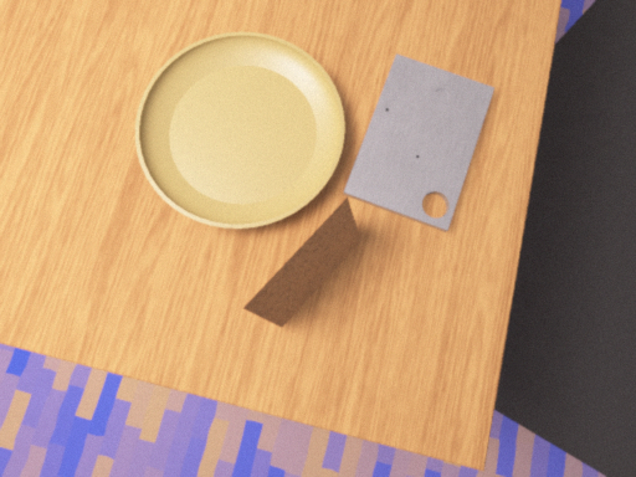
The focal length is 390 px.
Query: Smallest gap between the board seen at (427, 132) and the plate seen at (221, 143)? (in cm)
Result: approx. 2.3 centimetres
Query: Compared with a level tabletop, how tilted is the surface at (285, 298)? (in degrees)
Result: approx. 72 deg
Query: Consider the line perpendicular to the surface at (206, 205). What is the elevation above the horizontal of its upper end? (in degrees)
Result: approx. 66 deg
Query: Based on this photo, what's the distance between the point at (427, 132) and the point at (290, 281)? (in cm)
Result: approx. 26.3 centimetres
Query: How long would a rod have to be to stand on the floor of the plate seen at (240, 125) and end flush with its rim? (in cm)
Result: approx. 1.9 centimetres
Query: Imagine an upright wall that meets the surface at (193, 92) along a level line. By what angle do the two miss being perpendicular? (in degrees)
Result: approx. 2 deg
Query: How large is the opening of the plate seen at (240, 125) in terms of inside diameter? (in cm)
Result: approx. 24.7 centimetres
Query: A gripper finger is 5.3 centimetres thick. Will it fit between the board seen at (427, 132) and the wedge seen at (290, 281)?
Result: no
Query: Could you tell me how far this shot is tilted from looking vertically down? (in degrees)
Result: approx. 9 deg
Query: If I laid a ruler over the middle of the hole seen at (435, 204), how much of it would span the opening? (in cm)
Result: approx. 3.4 centimetres
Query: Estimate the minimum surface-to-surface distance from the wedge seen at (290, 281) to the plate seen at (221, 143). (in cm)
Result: approx. 3.9 centimetres
